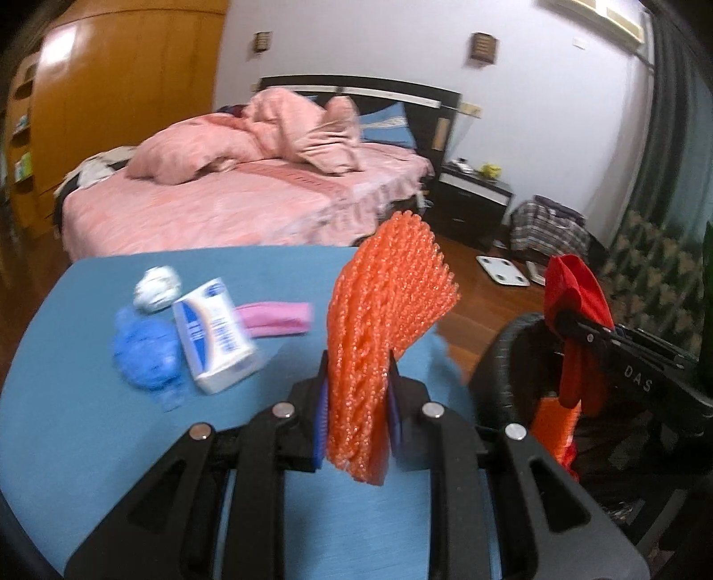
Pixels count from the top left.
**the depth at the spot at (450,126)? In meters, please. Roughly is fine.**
1.7 m

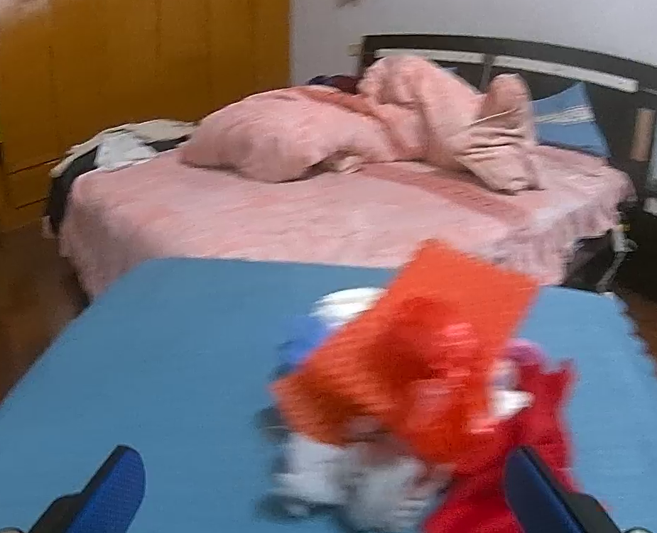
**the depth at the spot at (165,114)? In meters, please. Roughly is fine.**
3.0 m

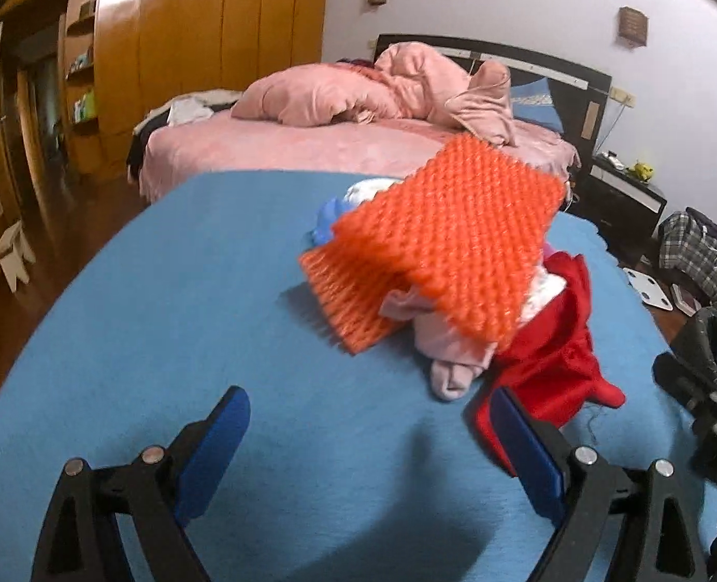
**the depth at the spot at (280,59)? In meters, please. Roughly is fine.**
2.6 m

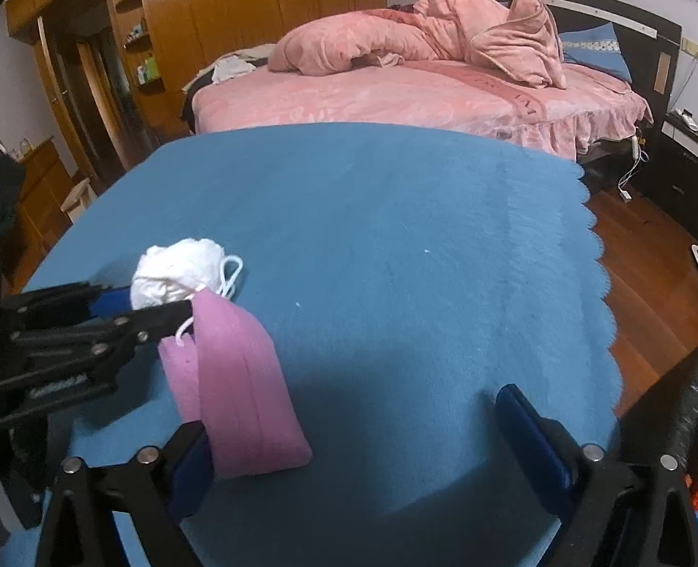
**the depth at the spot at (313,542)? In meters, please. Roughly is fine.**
0.1 m

